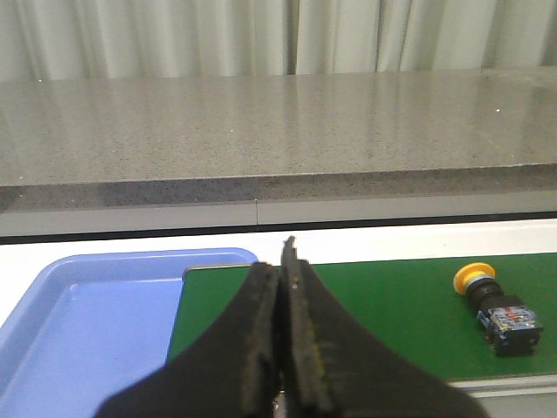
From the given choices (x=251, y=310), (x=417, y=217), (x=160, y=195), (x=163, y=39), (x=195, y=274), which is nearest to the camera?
(x=251, y=310)

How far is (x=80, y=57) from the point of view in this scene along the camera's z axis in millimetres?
1156

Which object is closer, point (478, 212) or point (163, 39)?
point (478, 212)

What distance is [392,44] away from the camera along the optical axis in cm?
114.7

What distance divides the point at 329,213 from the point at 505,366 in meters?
0.333

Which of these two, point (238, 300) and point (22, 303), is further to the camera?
point (22, 303)

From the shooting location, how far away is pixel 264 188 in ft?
1.981

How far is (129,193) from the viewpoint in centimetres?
59.6

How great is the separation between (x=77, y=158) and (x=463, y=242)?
0.581 metres

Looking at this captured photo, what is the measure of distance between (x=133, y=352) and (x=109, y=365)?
2.5 centimetres

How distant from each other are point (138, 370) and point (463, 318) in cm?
30.9

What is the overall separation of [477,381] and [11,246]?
2.018 feet

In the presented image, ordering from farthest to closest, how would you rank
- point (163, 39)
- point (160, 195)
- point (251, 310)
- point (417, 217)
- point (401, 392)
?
point (163, 39)
point (417, 217)
point (160, 195)
point (251, 310)
point (401, 392)

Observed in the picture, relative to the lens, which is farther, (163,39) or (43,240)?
(163,39)

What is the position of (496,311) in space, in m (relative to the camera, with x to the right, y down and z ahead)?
(0.179, 0.100, 0.354)

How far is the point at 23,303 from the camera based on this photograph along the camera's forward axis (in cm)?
46.4

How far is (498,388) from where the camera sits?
33.0 cm

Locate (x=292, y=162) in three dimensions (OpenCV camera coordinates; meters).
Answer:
(0.020, -0.041, 0.634)

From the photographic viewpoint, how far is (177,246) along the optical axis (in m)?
0.611

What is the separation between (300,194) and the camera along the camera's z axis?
24.11 inches

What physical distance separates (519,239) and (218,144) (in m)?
0.470

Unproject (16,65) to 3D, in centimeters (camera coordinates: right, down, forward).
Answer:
(-69.3, -32.7, 113.7)

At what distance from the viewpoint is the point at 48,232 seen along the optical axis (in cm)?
62.3
